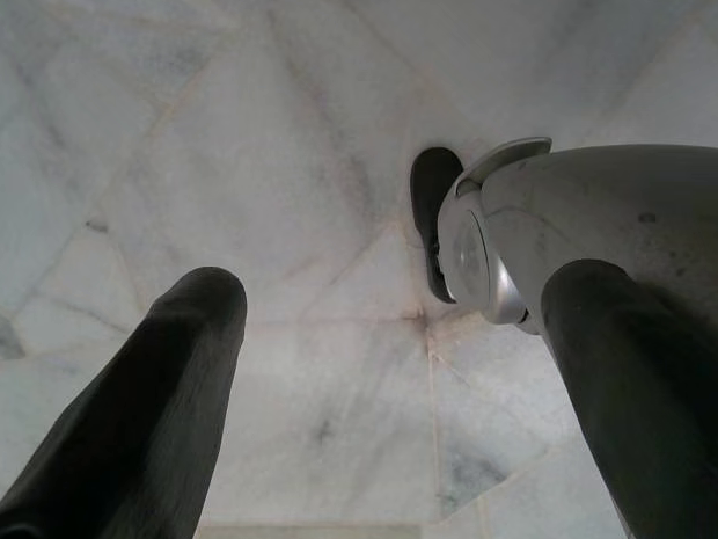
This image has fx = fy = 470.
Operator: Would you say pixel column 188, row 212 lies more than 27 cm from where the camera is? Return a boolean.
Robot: true
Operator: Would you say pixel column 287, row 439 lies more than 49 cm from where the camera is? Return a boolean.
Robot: true
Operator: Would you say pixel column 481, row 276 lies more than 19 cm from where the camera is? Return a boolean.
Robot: true
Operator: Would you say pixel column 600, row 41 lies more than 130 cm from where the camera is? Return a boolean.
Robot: false
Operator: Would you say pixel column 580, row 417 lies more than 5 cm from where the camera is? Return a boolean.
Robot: true
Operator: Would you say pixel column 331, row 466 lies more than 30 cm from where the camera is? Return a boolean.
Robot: true
